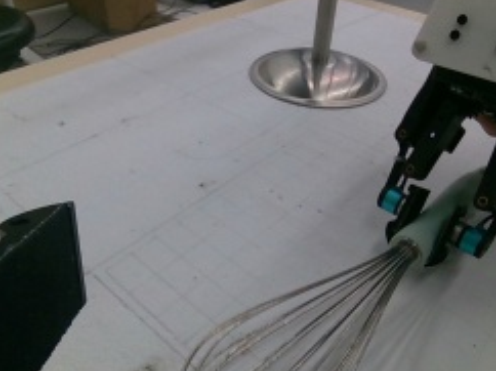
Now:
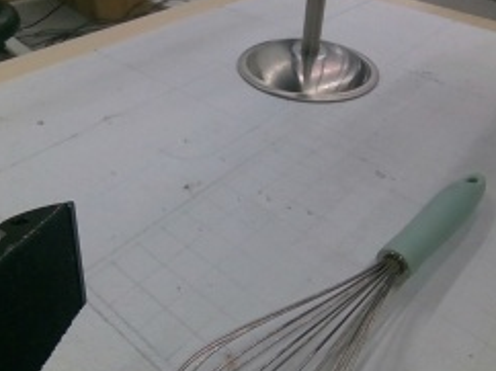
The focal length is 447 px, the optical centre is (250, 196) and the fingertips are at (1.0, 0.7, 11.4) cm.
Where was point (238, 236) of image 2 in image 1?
[251, 231]
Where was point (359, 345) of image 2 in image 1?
[371, 330]
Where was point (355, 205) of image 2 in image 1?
[363, 204]
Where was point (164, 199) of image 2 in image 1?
[181, 196]
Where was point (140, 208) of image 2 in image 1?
[158, 203]
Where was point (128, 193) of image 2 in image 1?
[146, 190]
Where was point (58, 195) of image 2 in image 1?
[79, 191]
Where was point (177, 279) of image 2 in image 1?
[193, 270]
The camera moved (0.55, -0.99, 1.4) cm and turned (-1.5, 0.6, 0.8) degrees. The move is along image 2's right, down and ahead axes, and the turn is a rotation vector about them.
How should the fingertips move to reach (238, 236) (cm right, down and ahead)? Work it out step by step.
Match in image 1: (251, 231)
Lens distortion: small
Corrected for the turn = (251, 231) rotated by (1.5, -0.6, -0.8) degrees = (247, 219)
Parallax in y = 219 − 236 = -17 px
Pixels from centre = 219 − 196 = 23 px
Depth = (focal length × move down − pixels from centre × move ahead) / parallax = (447 × (-0.99) − 23 × 1.4) / (-17) = (-442.53 − 32.2) / (-17) = -474.73 / (-17) = 27.9 cm
Right of the camera = (x − centre x) × depth / focal length = (238 − 250) × 27.9 / 447 = -0.7 cm
Down from the camera = (y − centre y) × depth / focal length = (236 − 196) × 27.9 / 447 = 2.5 cm
Offset = (right, down, depth) − fingertips = (-0.7, 2.5, 27.9) − (1.0, 0.7, 11.4) = (-1.7, 1.8, 16.5) cm
Between the fingers? no
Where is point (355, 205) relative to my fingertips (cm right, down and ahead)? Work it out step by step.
Match in image 1: (363, 204)
Lens distortion: small
Corrected for the turn = (363, 204) rotated by (1.5, -0.6, -0.8) degrees = (358, 191)
Parallax in y = 191 − 205 = -14 px
Pixels from centre = 191 − 196 = -5 px
Depth = (focal length × move down − pixels from centre × move ahead) / parallax = (447 × (-0.99) − (-5) × 1.4) / (-14) = (-442.53 − (-7)) / (-14) = -435.53 / (-14) = 31.1 cm
Right of the camera = (x − centre x) × depth / focal length = (355 − 250) × 31.1 / 447 = 7.3 cm
Down from the camera = (y − centre y) × depth / focal length = (205 − 196) × 31.1 / 447 = 0.6 cm
Offset = (right, down, depth) − fingertips = (7.3, 0.6, 31.1) − (1.0, 0.7, 11.4) = (6.3, -0.1, 19.7) cm
Between the fingers? no
